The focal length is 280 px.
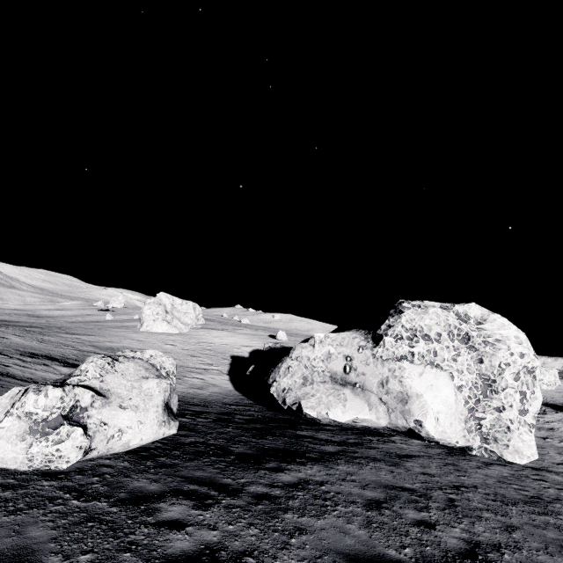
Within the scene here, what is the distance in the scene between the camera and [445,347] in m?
13.8

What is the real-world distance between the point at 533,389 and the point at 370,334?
24.6 ft

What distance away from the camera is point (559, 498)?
9.73 m

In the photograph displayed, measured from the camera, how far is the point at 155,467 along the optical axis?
7.59 m

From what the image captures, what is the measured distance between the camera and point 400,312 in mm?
15359

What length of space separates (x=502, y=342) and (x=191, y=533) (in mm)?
14533

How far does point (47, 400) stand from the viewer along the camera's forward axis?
6.42m

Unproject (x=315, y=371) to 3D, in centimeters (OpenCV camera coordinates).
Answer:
(205, 546, 1703)

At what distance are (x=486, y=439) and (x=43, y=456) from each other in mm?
16657

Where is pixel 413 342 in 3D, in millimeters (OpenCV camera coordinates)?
(6691, 3090, 14227)

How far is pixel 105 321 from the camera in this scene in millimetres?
65688

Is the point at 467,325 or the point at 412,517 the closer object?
the point at 412,517

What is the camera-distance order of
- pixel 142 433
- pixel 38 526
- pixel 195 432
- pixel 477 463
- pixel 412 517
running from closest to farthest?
pixel 38 526, pixel 412 517, pixel 142 433, pixel 195 432, pixel 477 463

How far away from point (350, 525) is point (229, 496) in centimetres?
283

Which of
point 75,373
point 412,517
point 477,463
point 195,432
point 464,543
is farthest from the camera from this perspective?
point 477,463

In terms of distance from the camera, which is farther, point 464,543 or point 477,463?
point 477,463

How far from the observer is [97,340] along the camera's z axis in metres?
35.6

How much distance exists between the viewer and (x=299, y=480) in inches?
324

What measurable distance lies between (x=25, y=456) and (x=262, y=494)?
5394mm

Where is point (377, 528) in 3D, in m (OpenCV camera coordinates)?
(2.17, 5.55, 6.33)

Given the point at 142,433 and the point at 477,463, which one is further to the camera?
the point at 477,463

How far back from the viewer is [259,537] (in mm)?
5355

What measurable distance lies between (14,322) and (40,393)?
54.4m
